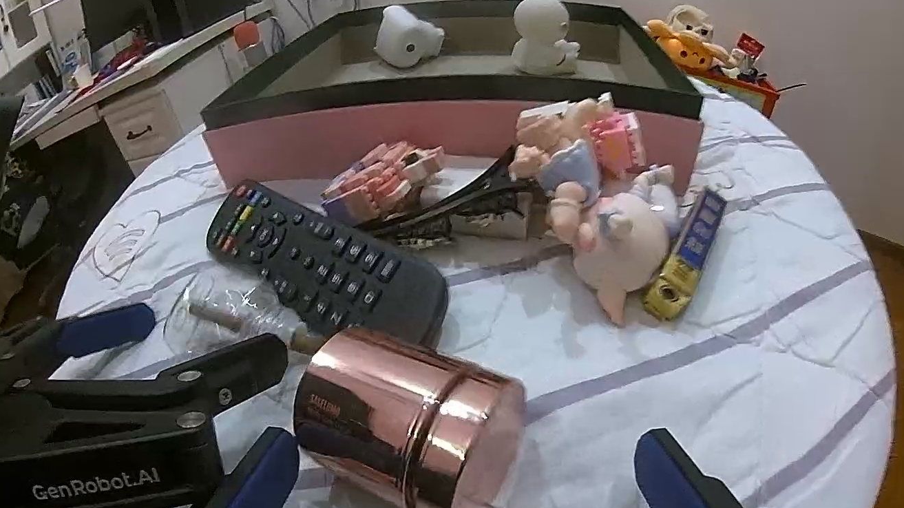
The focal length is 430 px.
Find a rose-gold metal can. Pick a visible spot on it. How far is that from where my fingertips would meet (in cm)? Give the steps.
Where the fingertips would meet: pixel (467, 433), depth ~ 12.9 cm
Rose-gold metal can: pixel (421, 426), depth ~ 9.4 cm
Ahead = object depth - fingertip depth = 9.4 - 12.9 = -3.5 cm
Right of the fingertips ~ -1.1 cm
Down from the fingertips ~ -1.2 cm
Distance = sqrt(ahead**2 + right**2 + down**2) = sqrt((-3.5)**2 + (-1.1)**2 + (-1.2)**2) = 3.9 cm
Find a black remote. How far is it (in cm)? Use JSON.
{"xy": [328, 270], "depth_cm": 16.0}
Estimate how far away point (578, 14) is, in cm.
31.0
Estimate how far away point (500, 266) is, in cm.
17.7
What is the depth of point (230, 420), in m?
0.137
